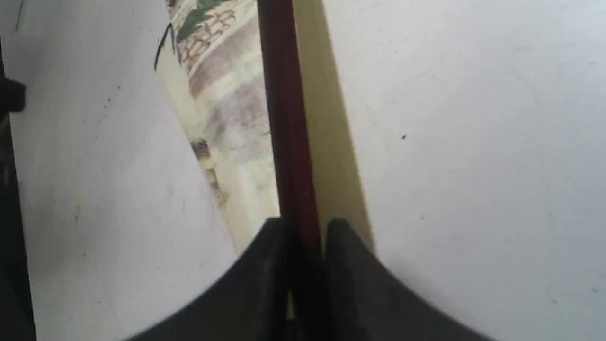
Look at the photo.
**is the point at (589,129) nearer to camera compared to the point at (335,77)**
yes

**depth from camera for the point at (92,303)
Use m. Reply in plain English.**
The z-distance from the camera to the point at (92,303) is 0.303 metres.

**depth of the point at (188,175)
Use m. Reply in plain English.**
The point at (188,175) has a depth from the camera of 0.232 metres.

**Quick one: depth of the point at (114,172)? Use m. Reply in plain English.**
From where the picture was taken, the point at (114,172) is about 0.303 metres away.

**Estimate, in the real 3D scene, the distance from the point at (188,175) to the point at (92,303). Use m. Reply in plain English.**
The real-world distance between the point at (188,175) and the point at (92,303) is approximately 0.146 metres.

